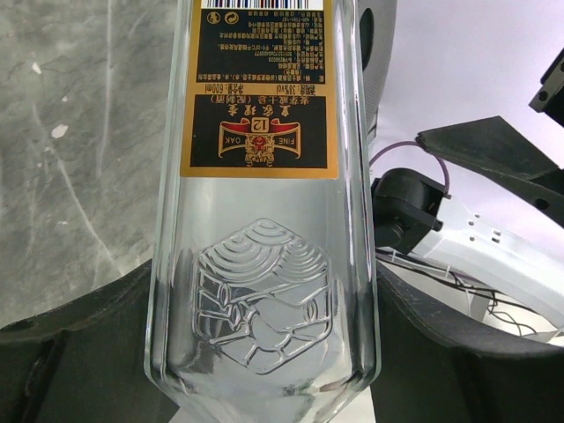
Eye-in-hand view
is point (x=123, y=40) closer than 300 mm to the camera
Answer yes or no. yes
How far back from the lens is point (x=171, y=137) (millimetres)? 113
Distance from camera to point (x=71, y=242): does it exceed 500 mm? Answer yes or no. no
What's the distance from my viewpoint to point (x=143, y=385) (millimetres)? 99
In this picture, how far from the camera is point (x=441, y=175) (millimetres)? 688
